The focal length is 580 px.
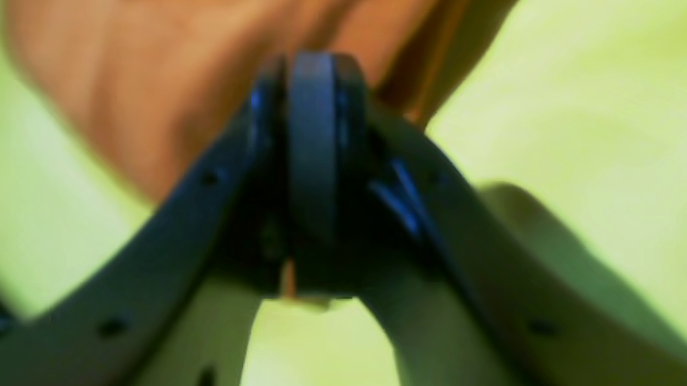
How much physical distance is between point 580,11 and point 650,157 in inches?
1.82

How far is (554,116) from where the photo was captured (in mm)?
166

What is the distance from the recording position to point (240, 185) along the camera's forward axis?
0.083m

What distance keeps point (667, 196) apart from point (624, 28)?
0.156 ft

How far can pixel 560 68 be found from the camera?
16.7 centimetres

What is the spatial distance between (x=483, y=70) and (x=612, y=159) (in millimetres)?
44

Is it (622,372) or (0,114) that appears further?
(0,114)

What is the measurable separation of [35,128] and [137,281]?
0.762ft

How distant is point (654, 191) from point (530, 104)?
0.129 ft

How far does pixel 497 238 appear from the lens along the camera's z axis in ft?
0.246

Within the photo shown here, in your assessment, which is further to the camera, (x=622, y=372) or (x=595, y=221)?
(x=595, y=221)

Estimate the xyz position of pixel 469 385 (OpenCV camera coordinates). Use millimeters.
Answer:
(14, 21, 67)

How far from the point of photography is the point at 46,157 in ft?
0.836

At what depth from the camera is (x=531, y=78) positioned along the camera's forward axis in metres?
0.169

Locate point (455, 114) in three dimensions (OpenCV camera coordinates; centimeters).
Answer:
(3.4, -2.5, 17.8)

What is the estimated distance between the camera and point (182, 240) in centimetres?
7.3

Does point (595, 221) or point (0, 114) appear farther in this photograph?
point (0, 114)

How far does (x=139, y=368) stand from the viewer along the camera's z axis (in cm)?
5.5

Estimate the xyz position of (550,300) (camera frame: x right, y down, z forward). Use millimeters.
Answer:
(22, 11, 65)

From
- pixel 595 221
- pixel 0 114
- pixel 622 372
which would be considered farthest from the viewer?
pixel 0 114

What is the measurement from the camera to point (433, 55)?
7.08 inches

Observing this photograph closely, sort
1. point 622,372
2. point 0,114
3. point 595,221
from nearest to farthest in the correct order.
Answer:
point 622,372
point 595,221
point 0,114

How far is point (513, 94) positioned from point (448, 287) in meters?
0.117
